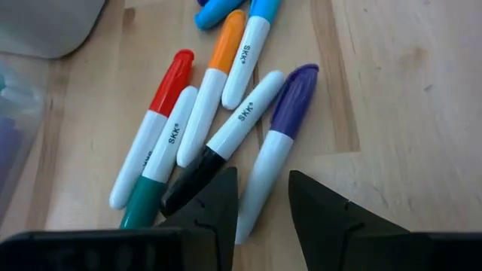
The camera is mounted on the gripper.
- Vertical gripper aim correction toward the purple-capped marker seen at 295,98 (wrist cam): up
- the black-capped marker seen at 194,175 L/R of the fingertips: left
